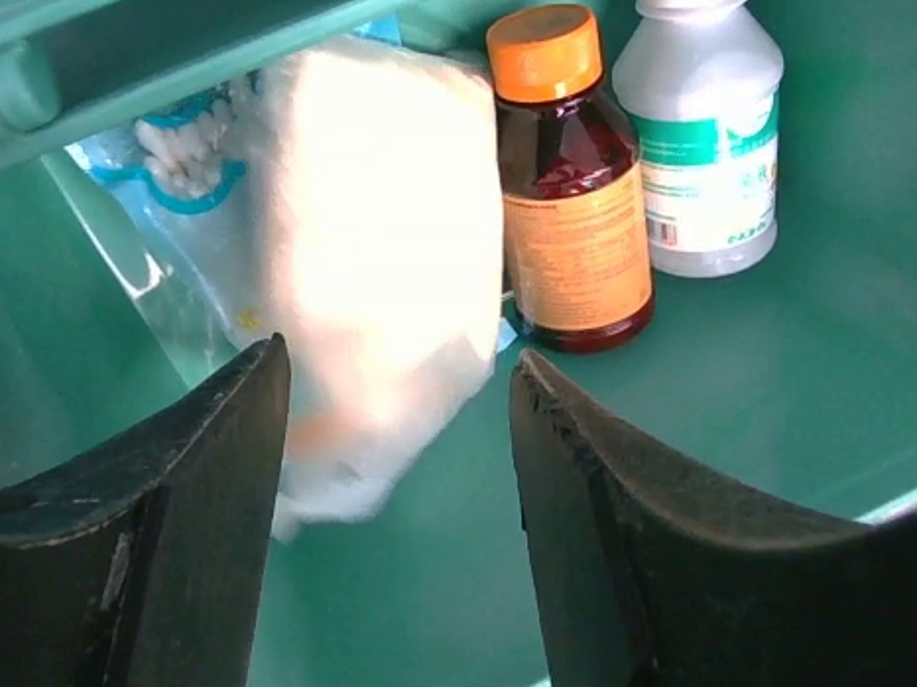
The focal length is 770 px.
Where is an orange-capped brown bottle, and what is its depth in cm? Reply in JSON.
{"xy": [579, 264], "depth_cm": 22.0}
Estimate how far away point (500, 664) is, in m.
0.18
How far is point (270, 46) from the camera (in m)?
0.09
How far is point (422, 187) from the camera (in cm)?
17.7
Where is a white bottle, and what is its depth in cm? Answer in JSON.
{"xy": [697, 73], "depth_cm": 20.6}
